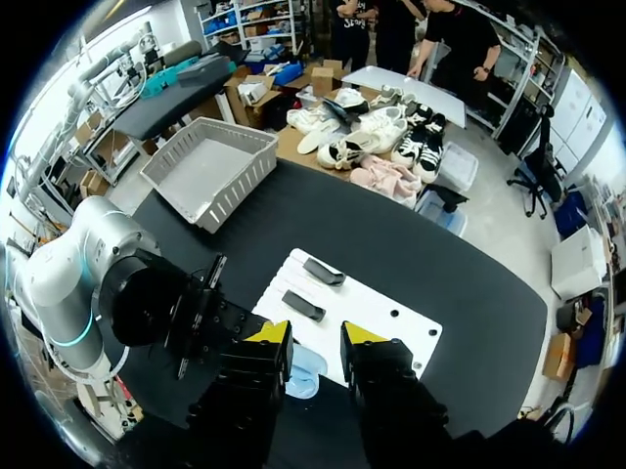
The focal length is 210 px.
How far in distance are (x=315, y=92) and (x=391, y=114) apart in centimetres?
96.5

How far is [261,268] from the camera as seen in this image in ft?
1.16

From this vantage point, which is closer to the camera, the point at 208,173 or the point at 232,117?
the point at 208,173

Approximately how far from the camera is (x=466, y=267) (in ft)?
1.11

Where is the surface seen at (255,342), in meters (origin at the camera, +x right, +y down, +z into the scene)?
(-0.032, 0.051, 0.097)

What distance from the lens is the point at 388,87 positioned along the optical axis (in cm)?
81.5

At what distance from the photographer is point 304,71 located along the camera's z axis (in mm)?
1575

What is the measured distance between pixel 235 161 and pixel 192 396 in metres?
0.54

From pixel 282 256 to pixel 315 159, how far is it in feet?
1.82

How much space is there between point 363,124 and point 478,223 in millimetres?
1222

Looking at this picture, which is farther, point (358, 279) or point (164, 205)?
point (164, 205)

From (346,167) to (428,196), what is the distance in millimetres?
615

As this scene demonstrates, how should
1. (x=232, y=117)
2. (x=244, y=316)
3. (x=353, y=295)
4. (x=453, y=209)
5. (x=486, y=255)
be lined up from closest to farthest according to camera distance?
(x=244, y=316) → (x=353, y=295) → (x=486, y=255) → (x=453, y=209) → (x=232, y=117)

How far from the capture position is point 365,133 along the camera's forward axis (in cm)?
68.8

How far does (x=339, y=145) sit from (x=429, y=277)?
56.3cm

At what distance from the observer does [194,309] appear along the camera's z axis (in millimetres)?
150

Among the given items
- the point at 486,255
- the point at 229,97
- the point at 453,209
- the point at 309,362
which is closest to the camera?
the point at 309,362

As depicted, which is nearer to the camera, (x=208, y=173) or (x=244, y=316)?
(x=244, y=316)

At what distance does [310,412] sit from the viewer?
25.2 centimetres

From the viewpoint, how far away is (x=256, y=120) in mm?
1442

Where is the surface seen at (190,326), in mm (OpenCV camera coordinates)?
(-112, 72, 147)

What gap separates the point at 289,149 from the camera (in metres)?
0.81

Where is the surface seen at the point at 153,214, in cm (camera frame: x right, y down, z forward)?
(-44.1, -8.4, 42.2)
